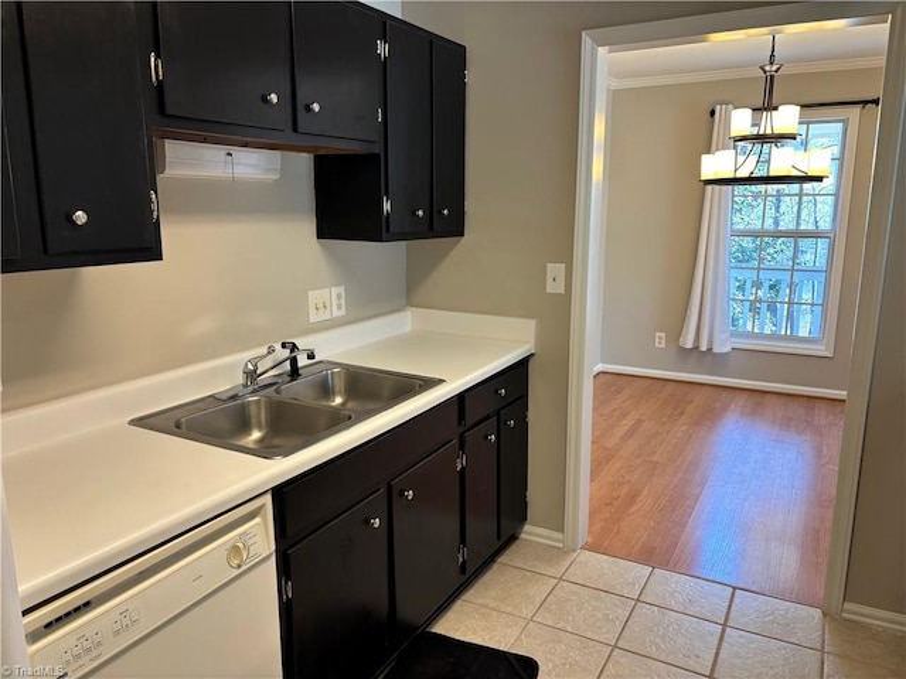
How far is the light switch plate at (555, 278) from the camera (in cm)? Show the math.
Edge pixels: (555, 263), (555, 294)
True size ≈ 12.6 cm
Apparent size = 294 − 263 = 31 px
Focal length ≈ 680 px
Distance from the camera = focal length × true size ÷ apparent size = 680 × 12.6 ÷ 31 = 276.4 cm
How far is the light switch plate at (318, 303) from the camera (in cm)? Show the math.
Edge pixels: (319, 288), (319, 322)
True size ≈ 12.8 cm
Apparent size = 322 − 288 = 34 px
Distance from the camera = focal length × true size ÷ apparent size = 680 × 12.8 ÷ 34 = 256.0 cm
